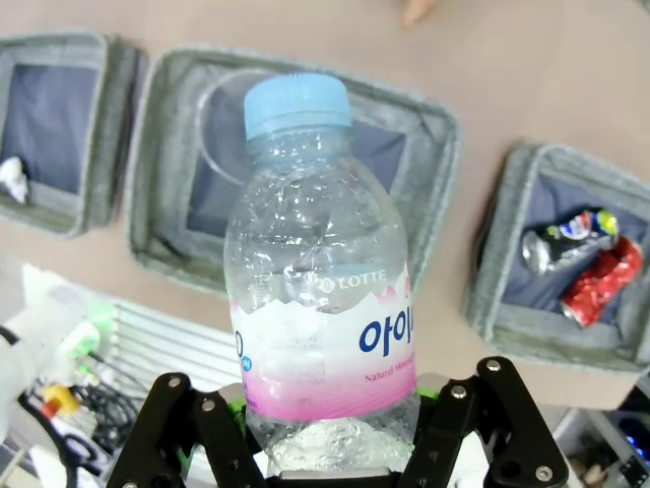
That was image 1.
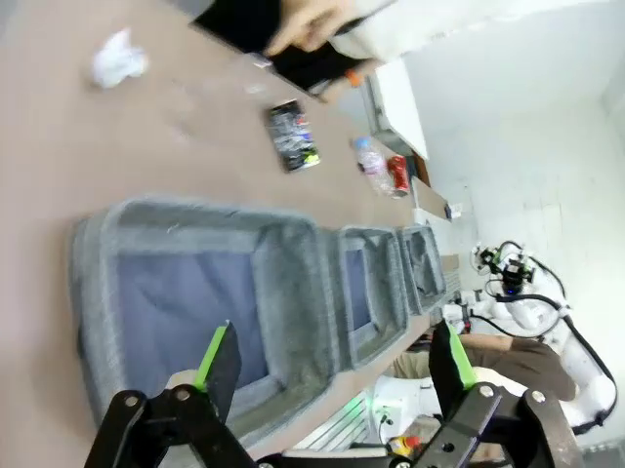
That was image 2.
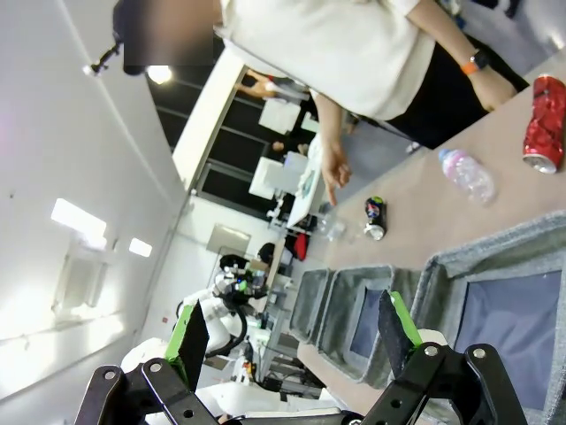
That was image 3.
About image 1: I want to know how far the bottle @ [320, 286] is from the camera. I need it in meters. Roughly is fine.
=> 0.10
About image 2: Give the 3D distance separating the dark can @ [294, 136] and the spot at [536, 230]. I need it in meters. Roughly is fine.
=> 3.27
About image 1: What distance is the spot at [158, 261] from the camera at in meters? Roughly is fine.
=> 0.36
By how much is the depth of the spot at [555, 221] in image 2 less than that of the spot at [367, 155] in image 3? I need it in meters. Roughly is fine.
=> 1.12
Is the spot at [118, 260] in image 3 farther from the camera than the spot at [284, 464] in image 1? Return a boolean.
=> true
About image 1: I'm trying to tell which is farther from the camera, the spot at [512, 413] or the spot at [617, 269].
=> spot at [617, 269]
